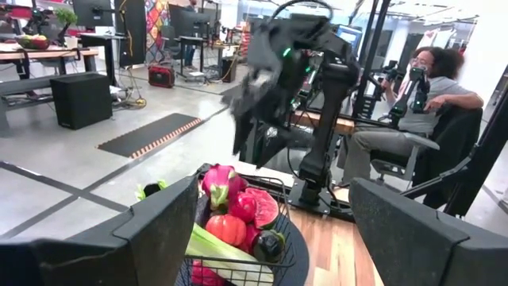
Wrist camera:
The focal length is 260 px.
Q1. Tool tip moves 12 centimetres along its heading. Still short of the celery at <244, 274> afterwards?
A1. Yes.

Q2. The celery at <244, 274>, left or right of the fingertips, and how much in centimetres? Tell me briefly.
A2. Should be 3.2 centimetres to the left.

Q3. For the fingers to point straight at the red fruit at <242, 205>, how much horizontal and vertical travel is needed in centimetres? Tell me briefly.
A3. Roughly 3.9 centimetres to the left and 24.5 centimetres down.

Q4. Check the wrist cam and decide if the hand goes up or down to aim at the celery at <244, 274>. Answer in a sentence.
A4. Head down to aim at the celery at <244, 274>.

Q5. Depth to the red fruit at <242, 205>, please. (Unit: centimetres) Answer in a sentence.
A5. That's 53.5 centimetres.

